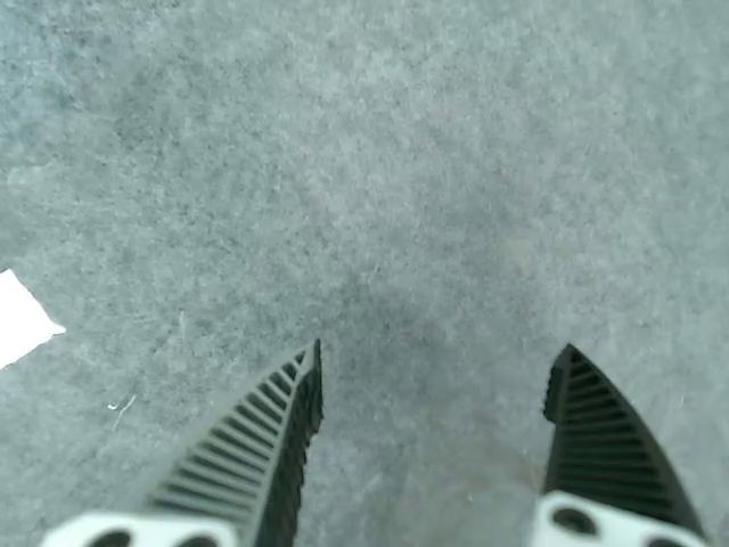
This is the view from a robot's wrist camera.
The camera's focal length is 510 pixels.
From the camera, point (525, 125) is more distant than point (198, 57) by 3.5 centimeters.
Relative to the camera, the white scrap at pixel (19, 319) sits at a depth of 15.3 centimeters.
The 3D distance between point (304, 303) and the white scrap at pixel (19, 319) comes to 8.5 centimeters.
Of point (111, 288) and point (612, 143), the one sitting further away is point (612, 143).
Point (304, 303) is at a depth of 17.7 centimeters.
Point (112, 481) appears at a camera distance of 16.3 centimeters.
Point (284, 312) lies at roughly 17.5 centimeters from the camera.
